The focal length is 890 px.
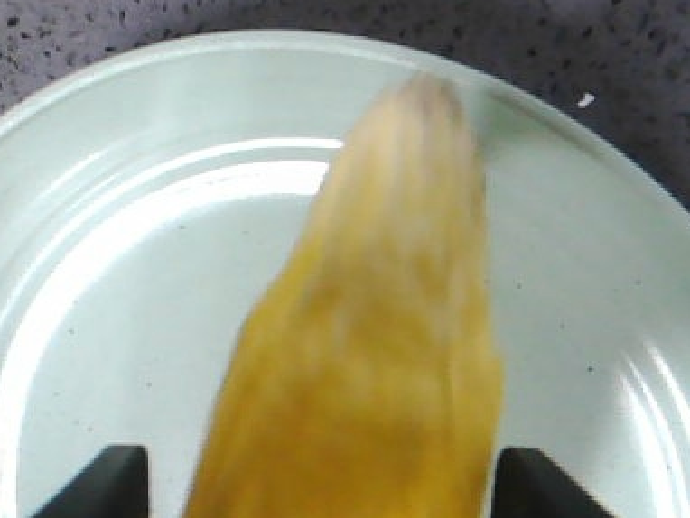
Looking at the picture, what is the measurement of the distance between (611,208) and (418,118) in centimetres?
3.5

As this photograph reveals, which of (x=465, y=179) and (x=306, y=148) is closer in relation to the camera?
(x=465, y=179)

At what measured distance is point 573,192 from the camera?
146mm

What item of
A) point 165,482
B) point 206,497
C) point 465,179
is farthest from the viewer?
point 165,482

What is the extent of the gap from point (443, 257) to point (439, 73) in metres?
0.038

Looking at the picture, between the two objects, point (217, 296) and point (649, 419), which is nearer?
point (649, 419)

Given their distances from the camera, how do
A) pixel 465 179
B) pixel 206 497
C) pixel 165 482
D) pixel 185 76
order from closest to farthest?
pixel 206 497
pixel 465 179
pixel 185 76
pixel 165 482

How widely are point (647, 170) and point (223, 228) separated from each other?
0.079m

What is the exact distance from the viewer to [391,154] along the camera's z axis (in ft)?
0.426

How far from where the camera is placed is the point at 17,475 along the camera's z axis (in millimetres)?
190

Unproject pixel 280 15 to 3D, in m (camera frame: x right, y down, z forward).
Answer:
(-0.013, -0.049, 0.180)

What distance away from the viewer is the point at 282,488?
0.358 ft

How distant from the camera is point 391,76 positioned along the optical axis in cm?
14.8

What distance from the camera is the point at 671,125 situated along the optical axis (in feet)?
0.525

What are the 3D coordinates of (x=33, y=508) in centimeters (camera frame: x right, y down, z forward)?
(-6.8, 5.4, 19.1)

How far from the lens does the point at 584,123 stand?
165 millimetres

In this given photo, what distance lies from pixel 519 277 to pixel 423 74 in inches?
1.56

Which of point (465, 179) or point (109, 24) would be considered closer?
point (465, 179)

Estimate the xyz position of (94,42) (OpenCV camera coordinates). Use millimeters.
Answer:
(-54, -47, 192)

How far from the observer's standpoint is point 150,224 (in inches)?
6.90

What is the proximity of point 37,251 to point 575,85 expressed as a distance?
110 millimetres

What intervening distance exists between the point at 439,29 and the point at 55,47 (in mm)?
85

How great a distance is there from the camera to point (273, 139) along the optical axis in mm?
163
